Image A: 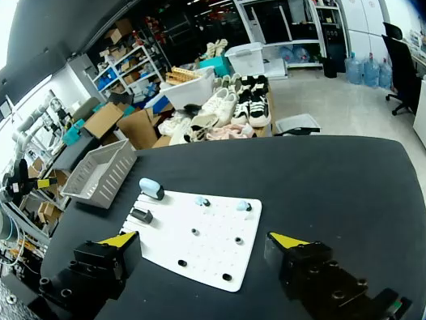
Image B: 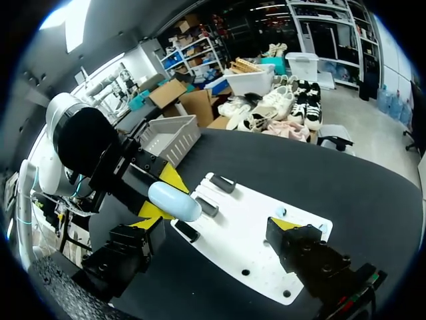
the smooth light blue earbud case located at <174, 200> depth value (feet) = 0.4
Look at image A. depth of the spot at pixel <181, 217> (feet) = 1.0
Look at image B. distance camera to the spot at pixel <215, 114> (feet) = 5.1
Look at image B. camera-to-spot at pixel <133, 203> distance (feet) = 0.4
